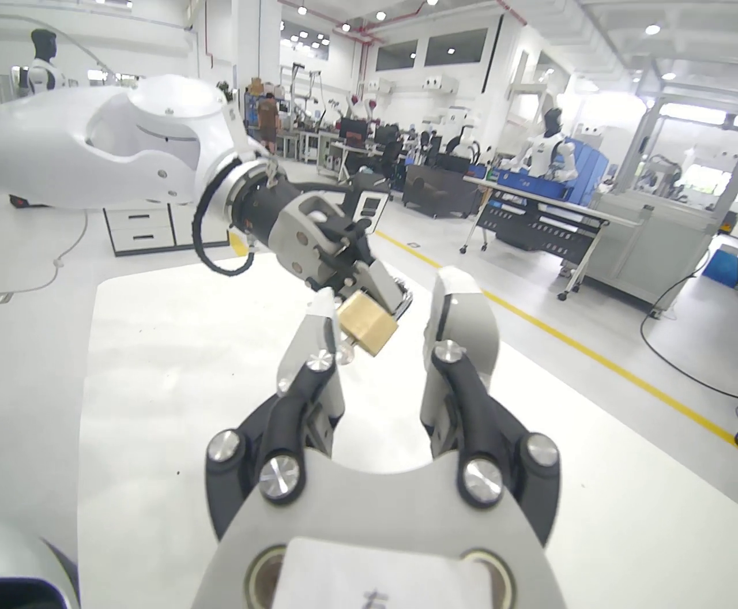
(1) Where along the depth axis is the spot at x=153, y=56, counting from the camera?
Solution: 174.1 in
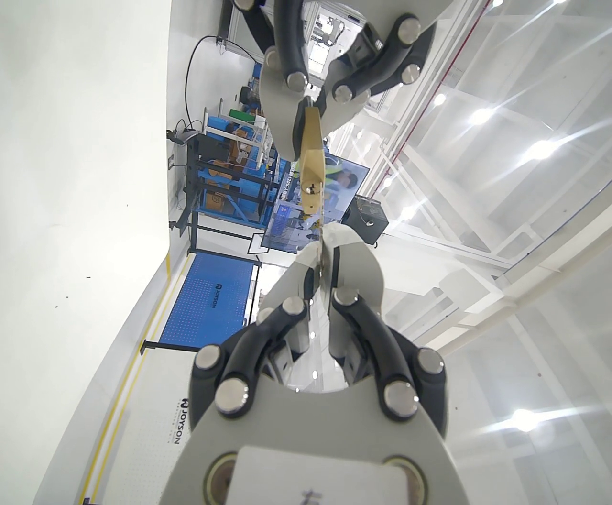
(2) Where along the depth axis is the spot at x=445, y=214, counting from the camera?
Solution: 167.9 in
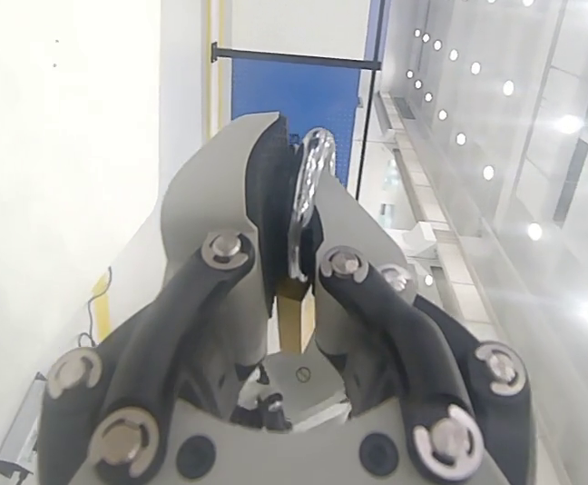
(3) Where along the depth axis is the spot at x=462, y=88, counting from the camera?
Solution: 295.3 in
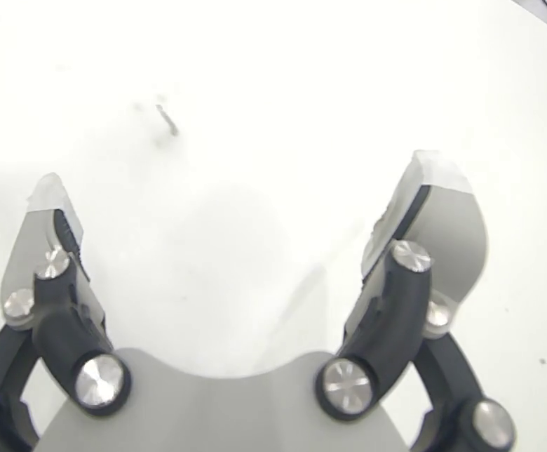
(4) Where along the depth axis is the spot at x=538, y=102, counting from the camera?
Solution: 11.9 in
